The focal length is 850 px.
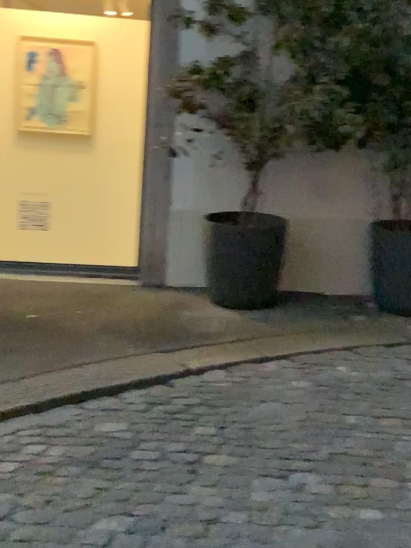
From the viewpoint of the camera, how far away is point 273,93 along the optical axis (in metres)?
4.79

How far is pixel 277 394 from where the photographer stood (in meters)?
3.83

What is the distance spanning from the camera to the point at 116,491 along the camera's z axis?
9.54 feet

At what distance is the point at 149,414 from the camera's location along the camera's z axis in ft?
11.7

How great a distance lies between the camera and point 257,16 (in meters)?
4.68

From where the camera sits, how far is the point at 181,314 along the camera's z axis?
4995 mm

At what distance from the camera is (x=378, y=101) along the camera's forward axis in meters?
4.65

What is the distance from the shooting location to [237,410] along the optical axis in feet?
11.9

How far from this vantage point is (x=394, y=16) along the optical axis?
464cm
